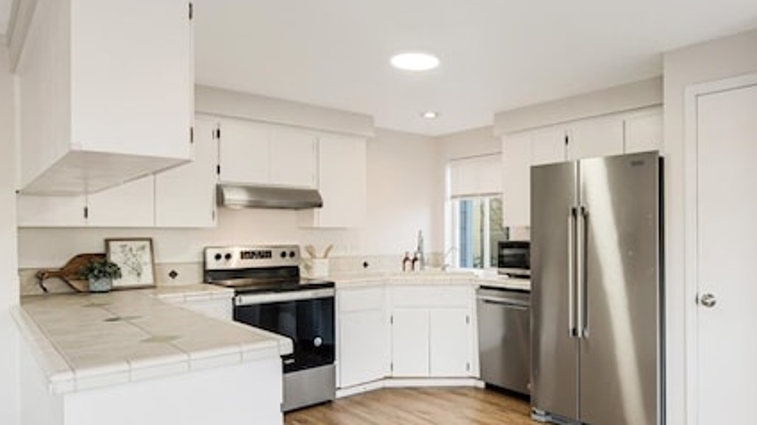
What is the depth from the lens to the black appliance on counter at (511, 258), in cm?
463.3
